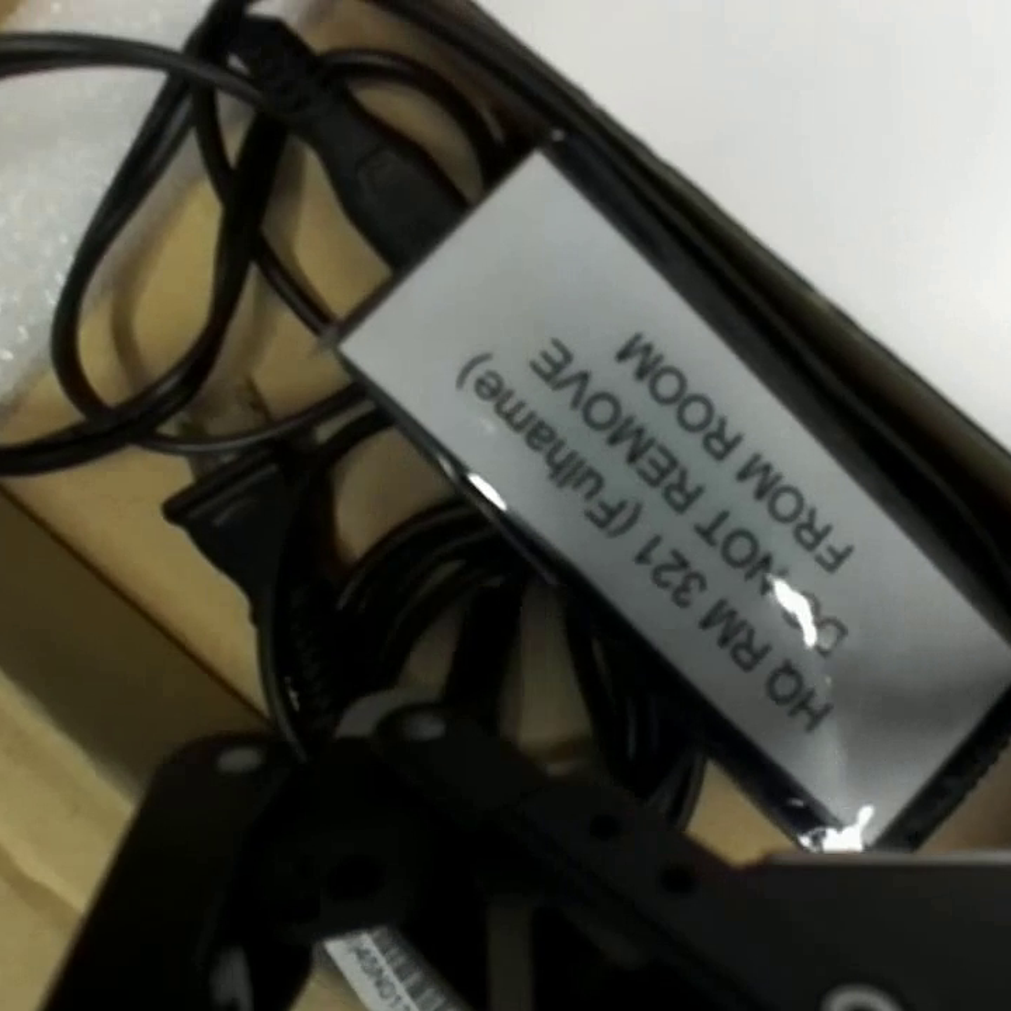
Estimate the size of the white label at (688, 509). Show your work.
Real size ≈ 10.4 cm
Endpoints: (439, 249), (938, 769)
Size in the image = √((938 − 439)² + (769 − 249)²) = 721 px
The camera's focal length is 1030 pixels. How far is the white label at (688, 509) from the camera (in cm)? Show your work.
Distance = focal length × real size ÷ size in the image = 1030 × 10.4 ÷ 721 = 14.9 cm
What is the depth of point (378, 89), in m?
0.185
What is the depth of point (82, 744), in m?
0.143
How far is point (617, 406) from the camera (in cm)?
14.6
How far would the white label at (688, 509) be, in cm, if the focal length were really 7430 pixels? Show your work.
Distance = focal length × real size ÷ size in the image = 7430 × 10.4 ÷ 721 = 107.2 cm
